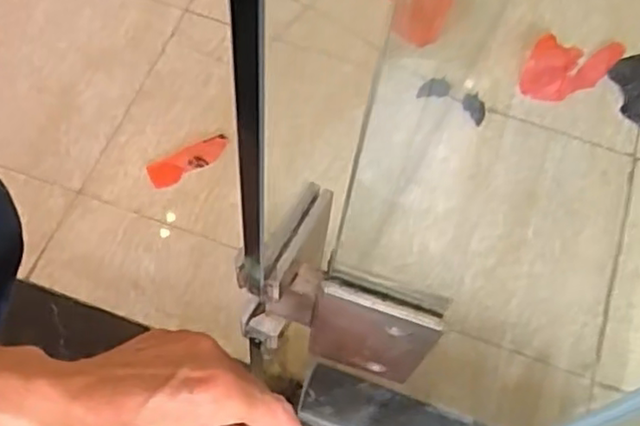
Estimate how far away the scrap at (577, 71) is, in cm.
82.4
